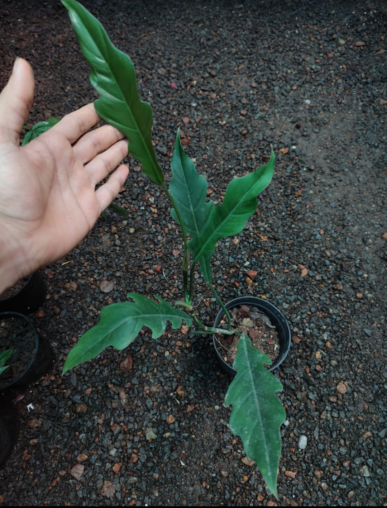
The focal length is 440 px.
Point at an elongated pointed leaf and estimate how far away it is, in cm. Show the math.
Location: (256, 410)
Opposite edges: (243, 334), (276, 495)
Size in pixels = √((276 - 243)² + (495 - 334)²) = 164 px
Real size ≈ 20.8 cm
Distance = focal length · real size / size in pixels = 440 · 20.8 / 164 = 55.8 cm
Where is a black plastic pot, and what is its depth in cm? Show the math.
Location: (274, 321)
Opposite edges: (215, 327), (289, 328)
Size in pixels = √((289 - 215)² + (328 - 327)²) = 74 px
Real size ≈ 12.8 cm
Distance = focal length · real size / size in pixels = 440 · 12.8 / 74 = 76.1 cm
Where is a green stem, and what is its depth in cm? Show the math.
Location: (184, 240)
Opposite edges: (163, 181), (188, 303)
Size in pixels = √((188 - 163)² + (303 - 181)²) = 125 px
Real size ≈ 17.3 cm
Distance = focal length · real size / size in pixels = 440 · 17.3 / 125 = 60.9 cm
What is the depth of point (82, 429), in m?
0.74
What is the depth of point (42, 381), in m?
0.78
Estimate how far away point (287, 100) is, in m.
1.05
